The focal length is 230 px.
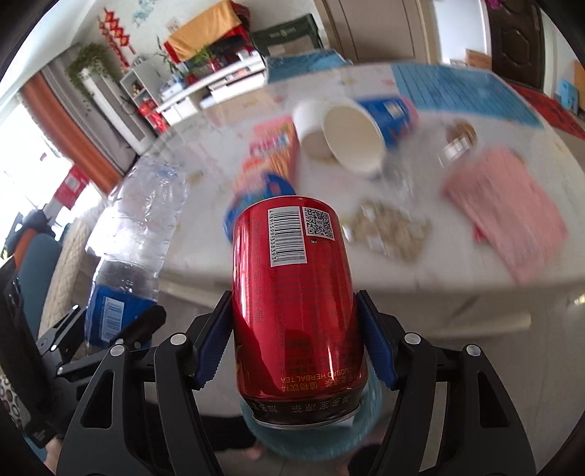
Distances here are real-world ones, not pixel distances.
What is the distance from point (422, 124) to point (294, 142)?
0.706ft

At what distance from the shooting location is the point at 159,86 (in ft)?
6.077

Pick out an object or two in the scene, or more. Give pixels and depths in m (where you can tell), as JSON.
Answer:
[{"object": "bottle", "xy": [135, 238]}, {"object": "pink cloth", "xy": [512, 205]}, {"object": "red herbal tea can", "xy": [293, 293], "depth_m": 0.088}, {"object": "blue bag", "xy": [256, 198]}, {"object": "blue snack box", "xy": [391, 114], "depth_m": 0.216}, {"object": "white marble table", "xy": [310, 180], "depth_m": 0.294}]

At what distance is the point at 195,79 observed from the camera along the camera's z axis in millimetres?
1737

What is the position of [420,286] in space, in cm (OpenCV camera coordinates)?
(11.4, 4.4, 17.9)

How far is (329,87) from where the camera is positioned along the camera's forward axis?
0.469 meters

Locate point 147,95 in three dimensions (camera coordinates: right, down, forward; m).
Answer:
(-1.803, -1.746, 1.858)

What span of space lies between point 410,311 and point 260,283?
6.38 inches

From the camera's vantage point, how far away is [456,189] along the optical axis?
0.195 metres

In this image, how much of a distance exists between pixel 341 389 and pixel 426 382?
0.113ft

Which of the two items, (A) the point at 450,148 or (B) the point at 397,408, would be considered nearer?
(B) the point at 397,408

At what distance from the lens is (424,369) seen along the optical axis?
0.177 feet

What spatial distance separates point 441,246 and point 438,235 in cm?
1.2

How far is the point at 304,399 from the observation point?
6.7 centimetres

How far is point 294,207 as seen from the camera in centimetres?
11.1

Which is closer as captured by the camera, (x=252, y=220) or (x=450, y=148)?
(x=252, y=220)

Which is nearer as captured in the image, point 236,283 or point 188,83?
point 236,283

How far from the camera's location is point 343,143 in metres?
0.273
